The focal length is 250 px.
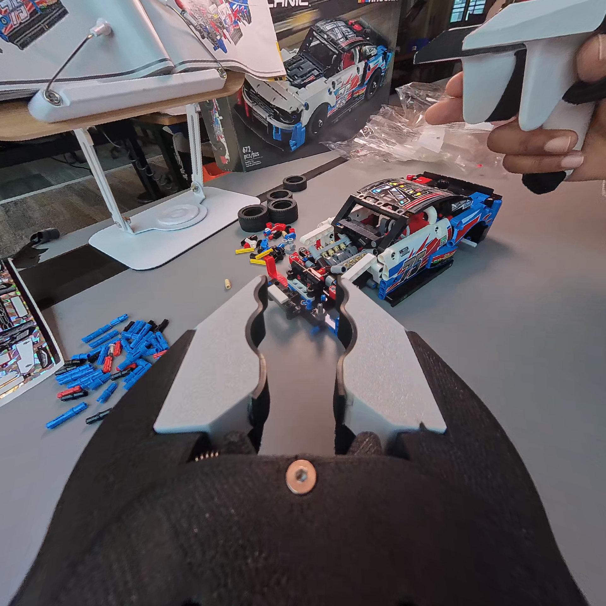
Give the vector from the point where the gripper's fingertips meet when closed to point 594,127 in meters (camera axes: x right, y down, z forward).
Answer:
(0.221, -0.119, 0.040)

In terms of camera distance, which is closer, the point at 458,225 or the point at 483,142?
the point at 458,225

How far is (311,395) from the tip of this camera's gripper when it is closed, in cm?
8.9

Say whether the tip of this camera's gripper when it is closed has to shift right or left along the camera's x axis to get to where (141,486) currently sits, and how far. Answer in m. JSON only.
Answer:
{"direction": "left", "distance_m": 0.033}

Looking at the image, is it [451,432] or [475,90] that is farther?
[475,90]

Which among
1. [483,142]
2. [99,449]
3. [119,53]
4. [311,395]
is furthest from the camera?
[483,142]

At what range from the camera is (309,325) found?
0.232 meters

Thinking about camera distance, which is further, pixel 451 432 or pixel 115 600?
pixel 451 432

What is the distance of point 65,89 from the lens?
20.9cm

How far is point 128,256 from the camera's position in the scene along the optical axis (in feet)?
1.082

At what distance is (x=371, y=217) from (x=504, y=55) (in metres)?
0.145

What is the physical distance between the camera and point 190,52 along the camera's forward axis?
0.282m

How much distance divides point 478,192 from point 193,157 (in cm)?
40.2

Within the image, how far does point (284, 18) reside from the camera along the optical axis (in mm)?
425

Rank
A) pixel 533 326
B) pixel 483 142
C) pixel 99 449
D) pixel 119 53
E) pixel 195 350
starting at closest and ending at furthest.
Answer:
pixel 99 449
pixel 195 350
pixel 533 326
pixel 119 53
pixel 483 142

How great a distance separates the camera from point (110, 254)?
1.112 feet

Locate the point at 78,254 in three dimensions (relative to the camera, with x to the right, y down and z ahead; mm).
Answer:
(-310, -67, 351)

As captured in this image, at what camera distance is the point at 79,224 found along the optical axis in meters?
2.038

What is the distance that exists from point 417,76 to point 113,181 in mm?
3487

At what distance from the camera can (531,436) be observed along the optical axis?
0.516ft

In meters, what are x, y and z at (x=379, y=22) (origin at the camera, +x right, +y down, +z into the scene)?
(0.148, -0.543, 0.493)

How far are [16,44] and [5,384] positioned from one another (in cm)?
26.7

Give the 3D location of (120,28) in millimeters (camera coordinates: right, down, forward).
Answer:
(-171, -258, 239)

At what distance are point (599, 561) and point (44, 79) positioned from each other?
0.472 meters

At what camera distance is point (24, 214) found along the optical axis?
2.266 m

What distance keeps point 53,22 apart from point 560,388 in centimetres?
48.5

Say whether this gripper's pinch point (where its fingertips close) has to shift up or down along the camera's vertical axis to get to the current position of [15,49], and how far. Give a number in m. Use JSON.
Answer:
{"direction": "up", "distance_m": 0.181}
